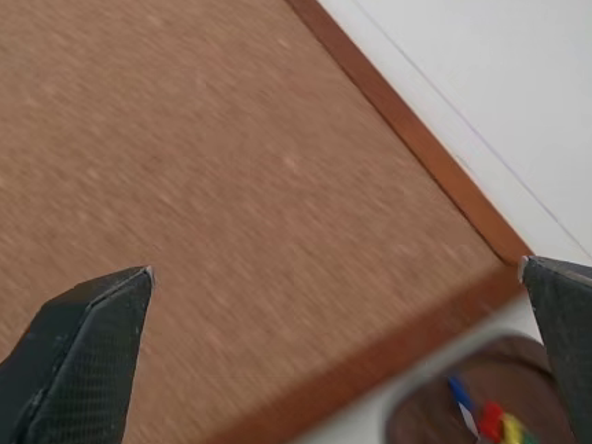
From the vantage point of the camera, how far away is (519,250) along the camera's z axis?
262mm

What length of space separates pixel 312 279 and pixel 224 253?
0.132 ft

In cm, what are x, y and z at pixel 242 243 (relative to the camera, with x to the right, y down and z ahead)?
(-2.4, 1.0, 24.1)

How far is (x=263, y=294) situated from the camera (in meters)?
0.23

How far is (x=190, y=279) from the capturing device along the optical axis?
0.748 ft

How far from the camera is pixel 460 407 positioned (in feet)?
0.72

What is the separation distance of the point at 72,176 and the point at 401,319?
16.0 centimetres

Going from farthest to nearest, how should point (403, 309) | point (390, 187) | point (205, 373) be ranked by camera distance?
1. point (390, 187)
2. point (403, 309)
3. point (205, 373)

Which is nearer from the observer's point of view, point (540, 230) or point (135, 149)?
point (135, 149)

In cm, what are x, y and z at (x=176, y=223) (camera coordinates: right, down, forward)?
(-5.3, 0.1, 24.1)

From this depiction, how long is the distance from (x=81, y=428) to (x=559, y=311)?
7.7 cm

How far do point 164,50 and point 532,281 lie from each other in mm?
247

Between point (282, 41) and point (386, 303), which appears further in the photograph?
point (282, 41)

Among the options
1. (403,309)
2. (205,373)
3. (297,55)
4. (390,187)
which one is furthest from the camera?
(297,55)

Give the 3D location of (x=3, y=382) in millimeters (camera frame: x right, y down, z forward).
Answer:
(-34, 19, 62)

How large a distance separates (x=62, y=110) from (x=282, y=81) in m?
0.11

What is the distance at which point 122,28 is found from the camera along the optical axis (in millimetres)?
296

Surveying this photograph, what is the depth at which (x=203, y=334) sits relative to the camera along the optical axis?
0.711 feet

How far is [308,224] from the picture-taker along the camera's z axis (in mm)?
252

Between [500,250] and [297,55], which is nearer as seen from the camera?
[500,250]

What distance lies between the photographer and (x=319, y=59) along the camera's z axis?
0.31 metres

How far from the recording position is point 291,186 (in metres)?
0.26

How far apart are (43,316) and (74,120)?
0.21 metres
